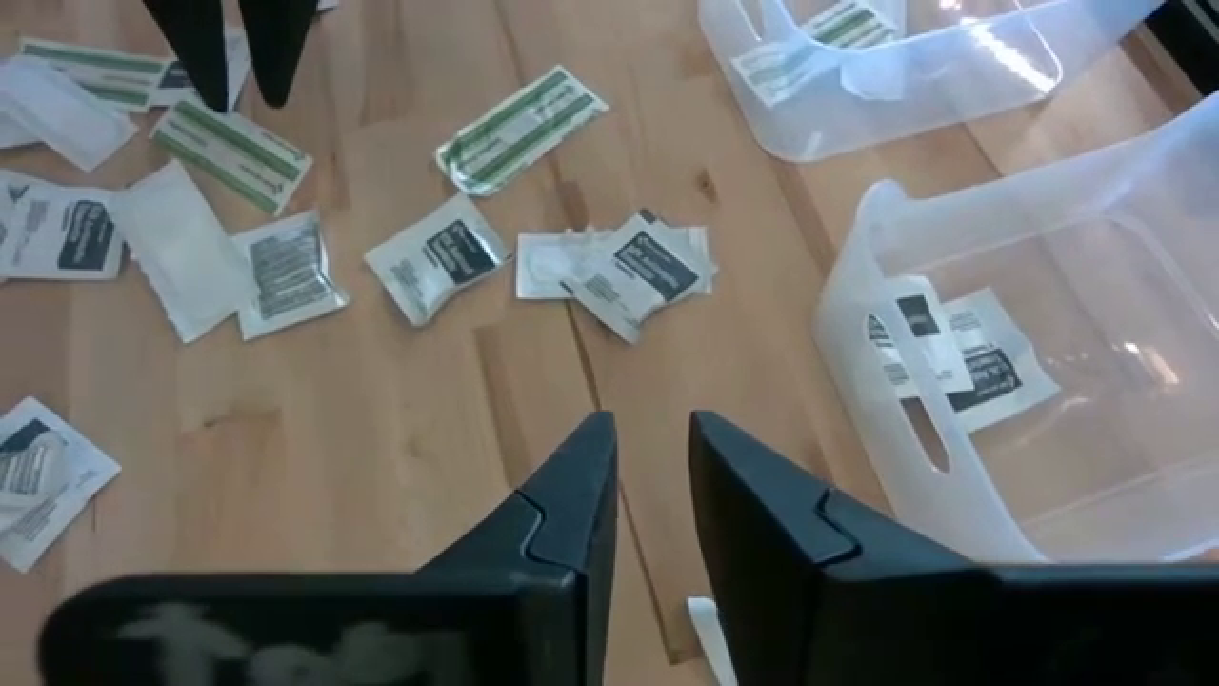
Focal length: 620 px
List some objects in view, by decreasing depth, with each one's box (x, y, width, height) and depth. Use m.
1. green striped bandage packet: [19, 38, 151, 74], 0.330 m
2. clear plastic bin: [699, 0, 463, 162], 0.324 m
3. white packet: [0, 55, 137, 117], 0.323 m
4. green striped bandage packet: [436, 67, 174, 129], 0.315 m
5. clear plastic bin: [815, 95, 404, 467], 0.295 m
6. white packet: [0, 173, 122, 107], 0.294 m
7. white packet: [516, 227, 196, 72], 0.294 m
8. white packet: [366, 194, 146, 132], 0.294 m
9. white packet: [232, 210, 118, 131], 0.293 m
10. white packet: [110, 160, 149, 183], 0.288 m
11. white packet: [560, 213, 156, 130], 0.288 m
12. white packet: [867, 276, 106, 124], 0.281 m
13. white packet: [945, 288, 116, 145], 0.264 m
14. white packet: [0, 398, 120, 176], 0.256 m

